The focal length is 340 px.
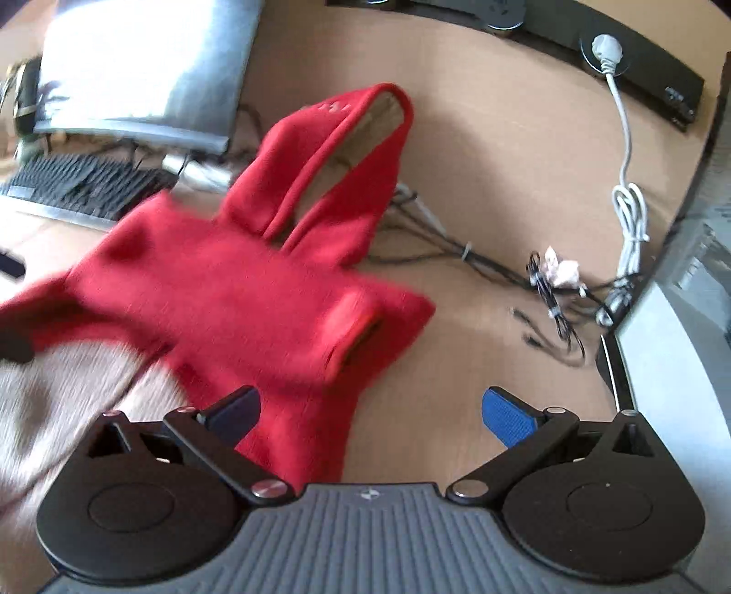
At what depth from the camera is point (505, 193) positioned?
0.374 meters

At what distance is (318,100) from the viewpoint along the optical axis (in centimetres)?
38.7

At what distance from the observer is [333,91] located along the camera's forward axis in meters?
0.375

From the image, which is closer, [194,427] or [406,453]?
[194,427]

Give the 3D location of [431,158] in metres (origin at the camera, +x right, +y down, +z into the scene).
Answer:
(0.073, -0.190, 0.385)

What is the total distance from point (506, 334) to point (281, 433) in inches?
9.98

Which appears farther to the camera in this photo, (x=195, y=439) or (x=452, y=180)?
(x=452, y=180)

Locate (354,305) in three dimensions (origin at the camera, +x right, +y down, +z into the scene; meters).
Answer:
(-0.012, -0.005, 0.227)

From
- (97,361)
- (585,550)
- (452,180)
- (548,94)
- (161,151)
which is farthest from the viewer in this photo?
(161,151)

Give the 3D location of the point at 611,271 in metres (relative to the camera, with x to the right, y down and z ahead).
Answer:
(0.308, -0.055, 0.361)

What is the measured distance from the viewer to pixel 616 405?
0.258 metres

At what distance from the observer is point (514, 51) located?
0.276m

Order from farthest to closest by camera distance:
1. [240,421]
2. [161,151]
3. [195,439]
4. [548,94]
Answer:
1. [161,151]
2. [548,94]
3. [240,421]
4. [195,439]

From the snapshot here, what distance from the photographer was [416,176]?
403 millimetres

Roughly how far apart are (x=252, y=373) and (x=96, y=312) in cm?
14.2

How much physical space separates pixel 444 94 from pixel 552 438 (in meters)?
0.393

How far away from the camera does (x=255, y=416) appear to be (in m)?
0.119

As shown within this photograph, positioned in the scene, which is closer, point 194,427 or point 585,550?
point 585,550

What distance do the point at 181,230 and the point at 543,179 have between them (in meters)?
0.385

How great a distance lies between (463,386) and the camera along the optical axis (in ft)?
0.894

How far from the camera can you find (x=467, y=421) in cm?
24.5

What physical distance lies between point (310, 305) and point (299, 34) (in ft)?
1.276

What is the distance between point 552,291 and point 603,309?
0.262 feet
